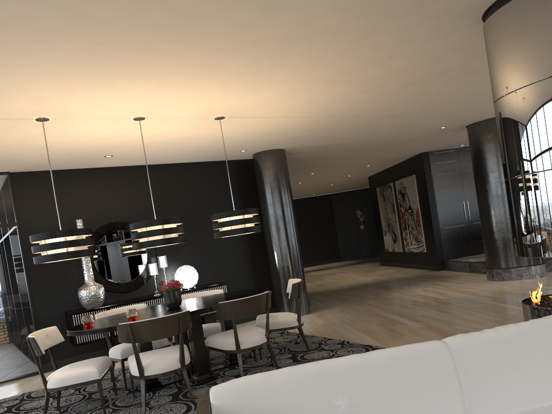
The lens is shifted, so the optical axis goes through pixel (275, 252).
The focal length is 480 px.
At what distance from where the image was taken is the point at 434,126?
790 cm

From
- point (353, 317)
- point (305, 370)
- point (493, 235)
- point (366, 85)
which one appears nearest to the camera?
point (305, 370)

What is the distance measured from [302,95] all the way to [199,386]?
3111 mm

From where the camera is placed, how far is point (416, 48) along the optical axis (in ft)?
13.4

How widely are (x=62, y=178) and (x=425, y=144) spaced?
22.3ft

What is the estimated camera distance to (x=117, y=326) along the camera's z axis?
4042 mm

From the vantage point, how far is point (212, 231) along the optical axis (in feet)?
25.5

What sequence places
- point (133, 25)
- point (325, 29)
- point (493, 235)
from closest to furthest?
point (133, 25)
point (325, 29)
point (493, 235)

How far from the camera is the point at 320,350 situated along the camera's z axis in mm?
5255

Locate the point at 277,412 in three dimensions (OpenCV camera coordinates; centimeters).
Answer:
(1, 59, 175)

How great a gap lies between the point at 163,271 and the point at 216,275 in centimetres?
88

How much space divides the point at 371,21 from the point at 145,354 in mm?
3336

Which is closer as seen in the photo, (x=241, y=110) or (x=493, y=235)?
(x=241, y=110)

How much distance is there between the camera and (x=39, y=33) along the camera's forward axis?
2832mm

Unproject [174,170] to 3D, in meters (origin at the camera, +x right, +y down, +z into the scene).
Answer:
(-1.60, -1.29, 7.51)

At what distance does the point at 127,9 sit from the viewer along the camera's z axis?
8.92 feet

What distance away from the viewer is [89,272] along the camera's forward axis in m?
6.40

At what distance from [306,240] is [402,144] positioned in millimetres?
9835

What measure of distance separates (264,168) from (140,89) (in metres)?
3.76

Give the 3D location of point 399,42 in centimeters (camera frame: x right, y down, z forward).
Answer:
(100, -171, 388)

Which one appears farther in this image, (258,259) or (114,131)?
(258,259)

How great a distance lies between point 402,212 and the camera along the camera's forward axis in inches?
484

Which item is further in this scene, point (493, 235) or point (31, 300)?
point (493, 235)
